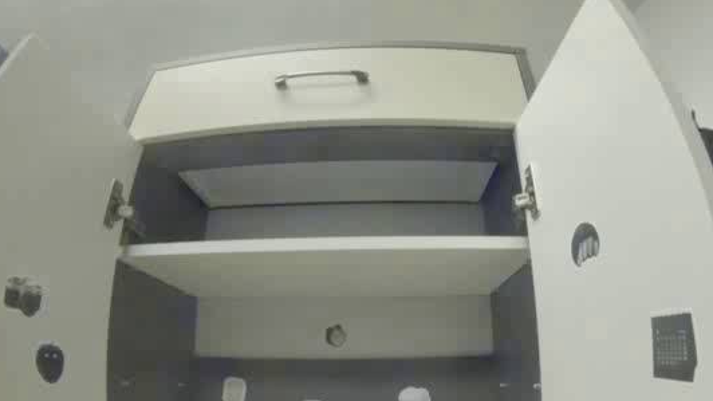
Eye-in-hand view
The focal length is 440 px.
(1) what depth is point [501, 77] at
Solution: It's about 54.7 cm away.
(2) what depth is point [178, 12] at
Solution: It's about 159.8 cm away.
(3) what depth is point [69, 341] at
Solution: It's about 32.0 cm away.
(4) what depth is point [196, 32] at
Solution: It's about 180.2 cm away.
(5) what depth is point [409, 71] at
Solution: It's about 55.4 cm away.
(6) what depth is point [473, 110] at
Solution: It's about 50.5 cm away.
